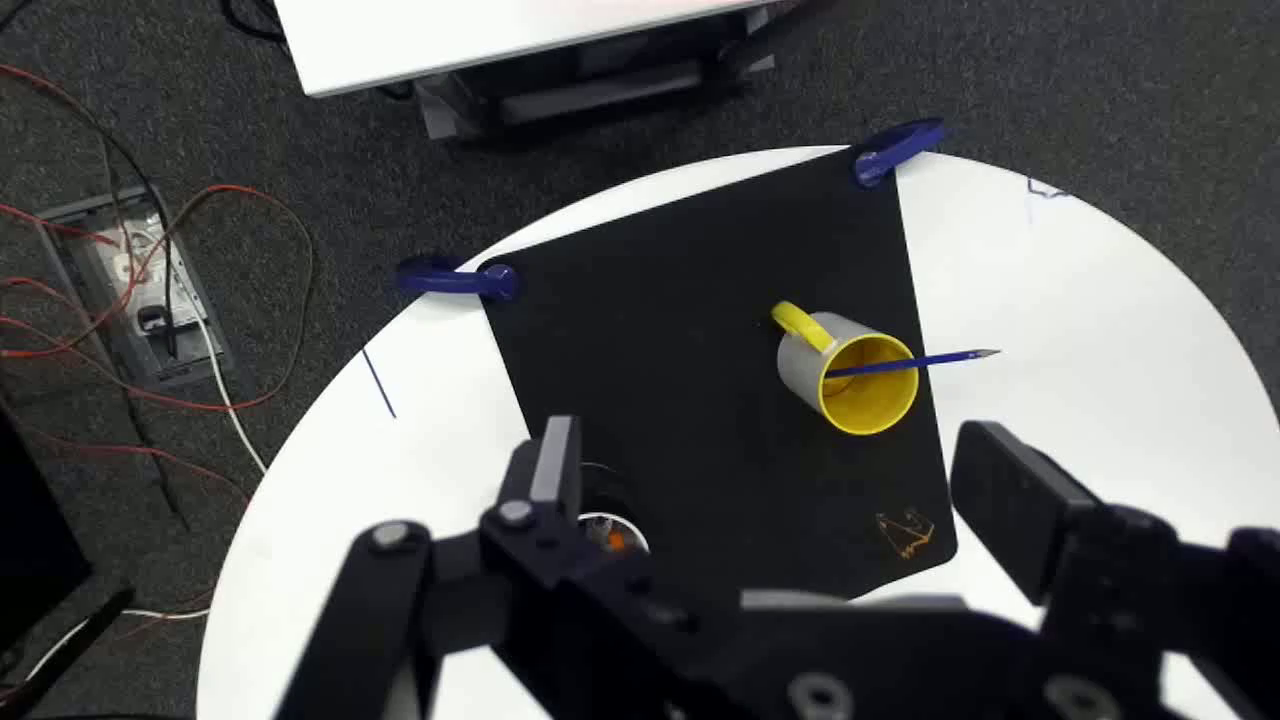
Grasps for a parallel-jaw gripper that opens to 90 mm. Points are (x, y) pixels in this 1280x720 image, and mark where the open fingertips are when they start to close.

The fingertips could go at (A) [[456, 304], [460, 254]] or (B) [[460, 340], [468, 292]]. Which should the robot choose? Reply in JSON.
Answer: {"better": "A", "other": "finger_hits_object"}

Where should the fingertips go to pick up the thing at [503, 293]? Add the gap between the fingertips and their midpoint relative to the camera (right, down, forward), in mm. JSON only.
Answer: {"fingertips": [[456, 257], [458, 301]], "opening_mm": 36, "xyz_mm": [-140, -64, 557]}

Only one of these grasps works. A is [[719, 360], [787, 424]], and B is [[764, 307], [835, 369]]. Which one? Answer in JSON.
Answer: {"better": "B", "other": "misses"}

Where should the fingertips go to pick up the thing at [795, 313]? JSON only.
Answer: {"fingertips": [[794, 402], [855, 312]]}

